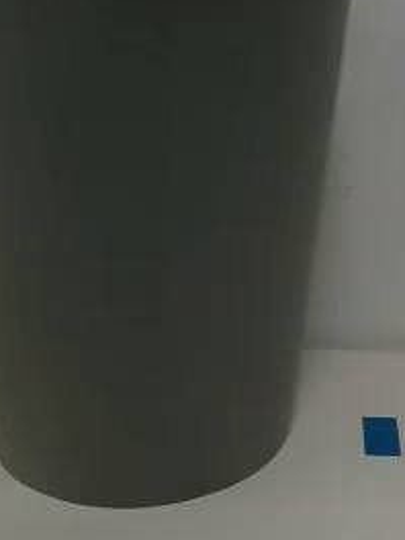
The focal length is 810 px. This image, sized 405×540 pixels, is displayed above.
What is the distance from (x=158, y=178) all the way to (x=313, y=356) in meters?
0.237

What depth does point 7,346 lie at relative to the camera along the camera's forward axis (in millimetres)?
349

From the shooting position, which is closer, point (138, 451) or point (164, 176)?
point (164, 176)

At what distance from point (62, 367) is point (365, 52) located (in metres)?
0.249

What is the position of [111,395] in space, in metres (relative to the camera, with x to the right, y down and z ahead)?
(-0.038, 0.053, 0.342)

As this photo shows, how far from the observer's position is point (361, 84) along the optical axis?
0.465 m

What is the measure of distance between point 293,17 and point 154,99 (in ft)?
0.193

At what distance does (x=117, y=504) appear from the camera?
0.364 metres

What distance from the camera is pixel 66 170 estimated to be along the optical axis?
30.2 centimetres

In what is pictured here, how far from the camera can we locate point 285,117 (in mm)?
317

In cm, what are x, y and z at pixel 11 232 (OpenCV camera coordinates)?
(-7.1, -1.3, 32.0)

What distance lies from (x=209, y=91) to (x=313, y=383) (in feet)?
0.757

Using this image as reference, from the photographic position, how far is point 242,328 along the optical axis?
1.138 ft

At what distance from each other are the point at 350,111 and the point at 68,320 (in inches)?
8.93

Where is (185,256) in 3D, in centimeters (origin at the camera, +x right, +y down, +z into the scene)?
(-0.6, -0.5, 32.1)

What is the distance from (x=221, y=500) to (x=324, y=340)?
18.5 cm

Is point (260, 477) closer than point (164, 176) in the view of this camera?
No

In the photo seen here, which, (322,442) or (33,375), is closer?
(33,375)

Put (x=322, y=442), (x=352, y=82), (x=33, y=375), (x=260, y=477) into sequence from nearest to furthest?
(x=33, y=375), (x=260, y=477), (x=322, y=442), (x=352, y=82)

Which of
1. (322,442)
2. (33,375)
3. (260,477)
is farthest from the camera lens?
(322,442)

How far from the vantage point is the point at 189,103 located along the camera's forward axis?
0.295 m

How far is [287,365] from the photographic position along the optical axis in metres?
0.385

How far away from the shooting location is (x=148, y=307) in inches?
12.86
